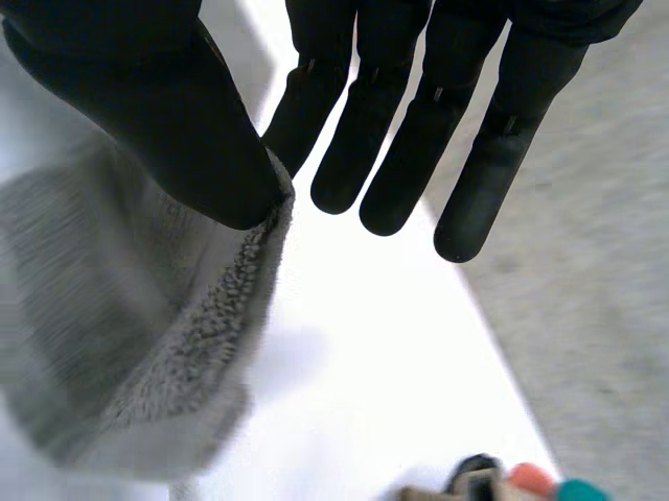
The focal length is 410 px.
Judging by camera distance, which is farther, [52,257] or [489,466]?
[489,466]

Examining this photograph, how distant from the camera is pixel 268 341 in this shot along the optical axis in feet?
0.998

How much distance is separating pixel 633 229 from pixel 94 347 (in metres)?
0.585

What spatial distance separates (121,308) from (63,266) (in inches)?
1.48

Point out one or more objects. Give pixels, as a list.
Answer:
- towel (136, 334)

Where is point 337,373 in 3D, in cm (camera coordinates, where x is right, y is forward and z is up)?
(0.5, 33.9, -10.4)

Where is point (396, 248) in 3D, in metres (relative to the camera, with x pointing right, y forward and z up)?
(0.084, 0.527, -0.002)

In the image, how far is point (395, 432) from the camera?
0.356 meters

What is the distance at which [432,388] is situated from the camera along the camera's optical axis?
430 millimetres

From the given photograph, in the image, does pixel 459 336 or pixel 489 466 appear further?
pixel 459 336

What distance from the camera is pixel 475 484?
0.227 metres

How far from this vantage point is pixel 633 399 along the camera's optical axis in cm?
51.1

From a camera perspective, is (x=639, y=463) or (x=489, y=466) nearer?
(x=489, y=466)

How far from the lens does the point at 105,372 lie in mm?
211

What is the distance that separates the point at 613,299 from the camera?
0.523m

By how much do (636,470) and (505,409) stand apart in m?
0.168

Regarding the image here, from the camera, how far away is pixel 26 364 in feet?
0.635

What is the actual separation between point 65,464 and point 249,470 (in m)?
0.099
